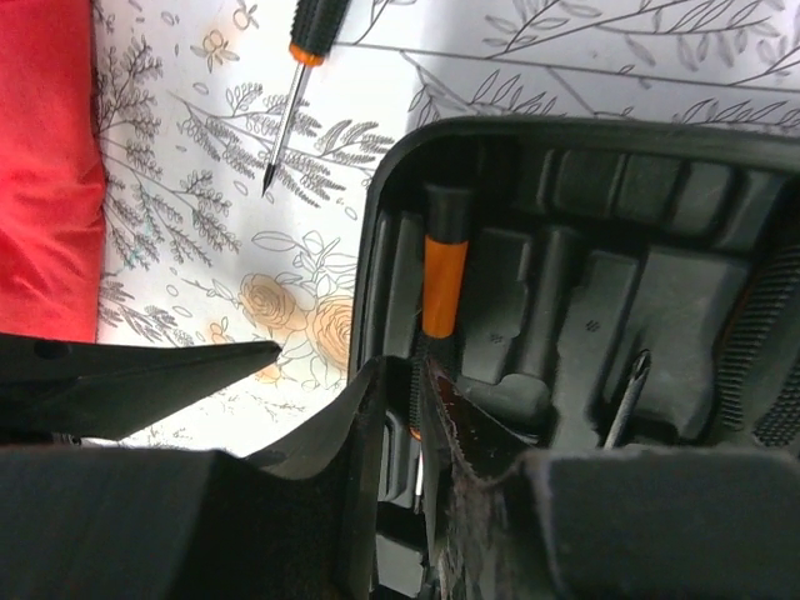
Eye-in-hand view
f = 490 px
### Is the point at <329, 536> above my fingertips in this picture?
No.

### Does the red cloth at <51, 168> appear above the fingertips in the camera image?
Yes.

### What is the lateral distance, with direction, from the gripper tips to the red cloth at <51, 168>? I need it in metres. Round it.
0.14 m to the left.

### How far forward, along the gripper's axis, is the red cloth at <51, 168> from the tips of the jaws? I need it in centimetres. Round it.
About 9 cm.

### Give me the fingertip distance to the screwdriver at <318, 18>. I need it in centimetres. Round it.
About 10 cm.

